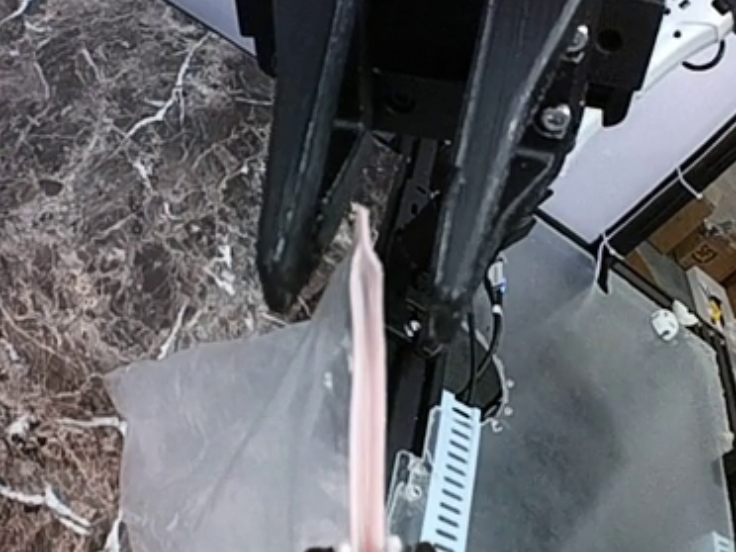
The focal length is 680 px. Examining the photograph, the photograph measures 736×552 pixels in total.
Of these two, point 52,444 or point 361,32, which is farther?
point 52,444

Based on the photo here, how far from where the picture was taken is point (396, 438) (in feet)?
1.548

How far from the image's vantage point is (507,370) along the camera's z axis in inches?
23.25

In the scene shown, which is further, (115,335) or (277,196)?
(115,335)

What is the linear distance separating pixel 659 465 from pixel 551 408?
16.0 centimetres

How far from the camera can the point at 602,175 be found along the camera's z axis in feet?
2.457

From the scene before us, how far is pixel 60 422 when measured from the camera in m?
0.344

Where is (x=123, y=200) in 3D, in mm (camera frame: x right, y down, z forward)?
(-174, -52, 459)

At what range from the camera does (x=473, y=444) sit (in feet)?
1.680

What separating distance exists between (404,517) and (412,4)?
368 mm

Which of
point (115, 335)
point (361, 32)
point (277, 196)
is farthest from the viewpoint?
point (115, 335)

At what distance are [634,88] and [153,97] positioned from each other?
465mm

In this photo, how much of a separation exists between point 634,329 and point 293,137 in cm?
74.9

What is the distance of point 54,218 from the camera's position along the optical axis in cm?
41.6

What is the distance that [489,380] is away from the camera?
56.6 cm

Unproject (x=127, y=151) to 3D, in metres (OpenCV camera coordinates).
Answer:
(-0.182, -0.092, 0.486)

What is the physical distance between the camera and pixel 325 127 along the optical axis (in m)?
0.108

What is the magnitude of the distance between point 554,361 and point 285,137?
1.904 ft

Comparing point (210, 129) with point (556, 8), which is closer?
point (556, 8)

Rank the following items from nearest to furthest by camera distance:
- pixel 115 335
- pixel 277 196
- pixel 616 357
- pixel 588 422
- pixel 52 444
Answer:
1. pixel 277 196
2. pixel 52 444
3. pixel 115 335
4. pixel 588 422
5. pixel 616 357

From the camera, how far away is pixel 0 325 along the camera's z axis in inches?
13.93

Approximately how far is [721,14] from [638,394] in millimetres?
425

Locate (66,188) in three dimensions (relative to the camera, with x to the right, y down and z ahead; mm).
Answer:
(-208, -57, 434)
